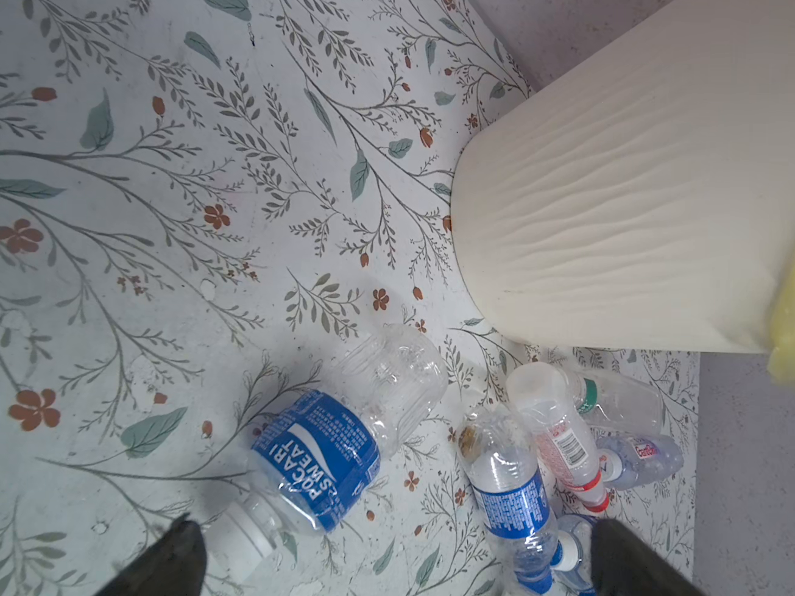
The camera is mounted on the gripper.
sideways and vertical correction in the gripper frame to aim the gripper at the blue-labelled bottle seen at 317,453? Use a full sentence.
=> The alignment correction needed for the blue-labelled bottle seen at 317,453 in gripper coordinates is 4.2 centimetres to the left and 7.1 centimetres down.
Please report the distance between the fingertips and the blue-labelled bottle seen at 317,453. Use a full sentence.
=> The separation between the fingertips and the blue-labelled bottle seen at 317,453 measures 12.9 centimetres.
